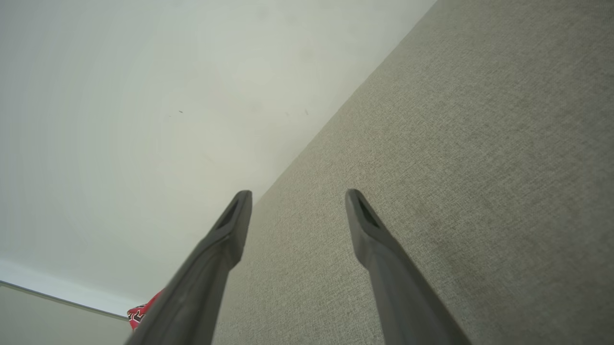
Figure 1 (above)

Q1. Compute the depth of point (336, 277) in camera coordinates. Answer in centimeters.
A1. 19.5

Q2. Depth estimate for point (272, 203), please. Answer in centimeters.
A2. 39.4

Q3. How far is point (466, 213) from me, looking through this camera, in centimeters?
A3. 14.0

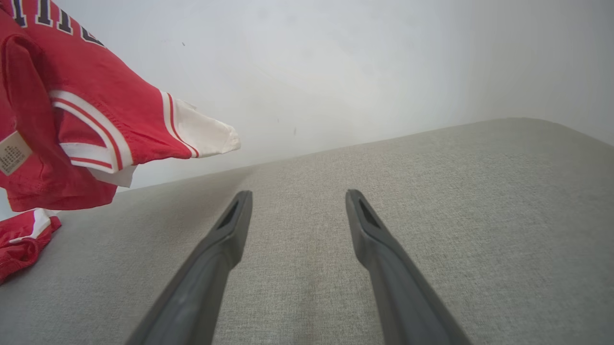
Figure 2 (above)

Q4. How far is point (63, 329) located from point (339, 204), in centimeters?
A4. 29.6

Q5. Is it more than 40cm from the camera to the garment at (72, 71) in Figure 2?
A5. no

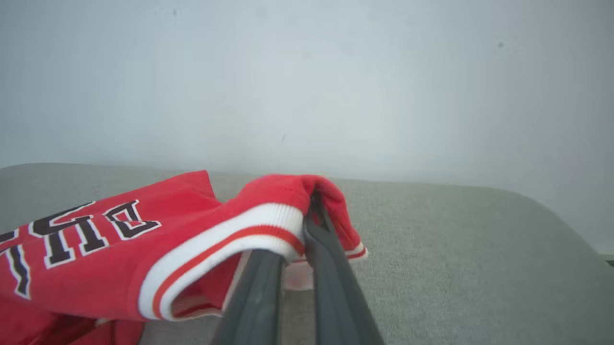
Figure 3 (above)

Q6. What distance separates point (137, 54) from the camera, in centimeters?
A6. 42.8

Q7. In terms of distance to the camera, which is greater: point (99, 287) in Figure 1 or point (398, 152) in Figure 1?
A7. point (99, 287) in Figure 1

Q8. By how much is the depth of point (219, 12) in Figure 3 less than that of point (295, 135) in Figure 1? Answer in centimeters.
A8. 19.8

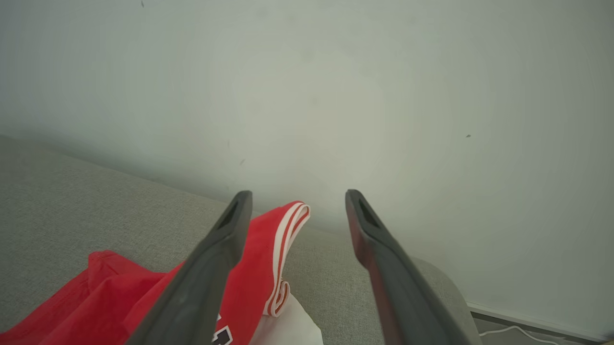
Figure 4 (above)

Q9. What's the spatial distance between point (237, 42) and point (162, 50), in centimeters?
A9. 11.7

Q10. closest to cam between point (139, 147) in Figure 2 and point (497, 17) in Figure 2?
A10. point (139, 147) in Figure 2

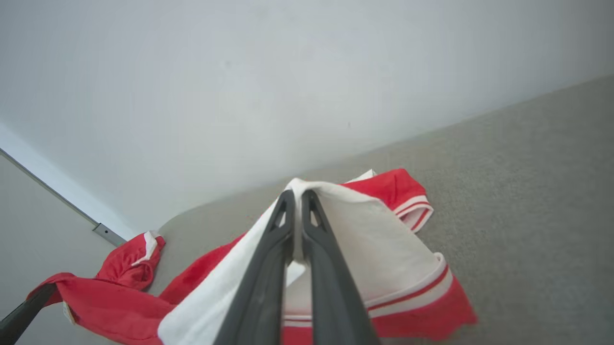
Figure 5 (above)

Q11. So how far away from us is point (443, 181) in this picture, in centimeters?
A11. 26.5

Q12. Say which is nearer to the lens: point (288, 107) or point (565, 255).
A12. point (565, 255)

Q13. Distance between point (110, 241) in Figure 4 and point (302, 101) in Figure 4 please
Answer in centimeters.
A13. 30.8

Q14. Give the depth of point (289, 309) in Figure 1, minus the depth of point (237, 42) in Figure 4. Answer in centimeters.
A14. -10.9

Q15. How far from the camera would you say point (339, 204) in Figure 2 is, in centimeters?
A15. 26.3

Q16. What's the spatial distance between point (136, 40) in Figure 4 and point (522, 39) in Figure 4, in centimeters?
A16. 54.1

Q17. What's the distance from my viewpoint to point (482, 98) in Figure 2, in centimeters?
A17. 47.4

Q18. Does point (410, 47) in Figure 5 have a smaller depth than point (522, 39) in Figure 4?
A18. no

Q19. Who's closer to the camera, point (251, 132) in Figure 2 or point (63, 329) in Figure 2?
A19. point (63, 329) in Figure 2

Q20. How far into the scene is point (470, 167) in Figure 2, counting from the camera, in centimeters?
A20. 26.9

